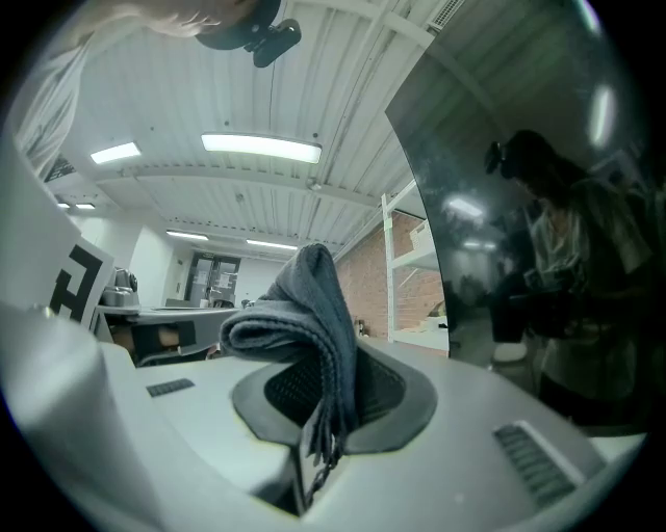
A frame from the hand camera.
[request] From the camera's point of view, is the surface at [374, 200] more than 6.3 feet away? Return a boolean.
[reply] True
[request] From the camera's point of view, is the surface at [249, 282] more than 20 feet away? Return a boolean.
[reply] False
[request] From the camera's point of view, is the surface at [398, 254] more than 10 feet away? Return a boolean.
[reply] False
[request] From the camera's point of view, is the surface at [334, 222] more than 20 feet away? Return a boolean.
[reply] False
[request] From the camera's point of view, is the surface at [456, 149] more than 0.3 feet away? Return a boolean.
[reply] True
[request] From the camera's point of view, is the surface at [334, 173] more than 4.7 feet away? Return a boolean.
[reply] True
[request] Guess how far the surface at [331, 190] is from the lens.
[reply] 7.2 feet
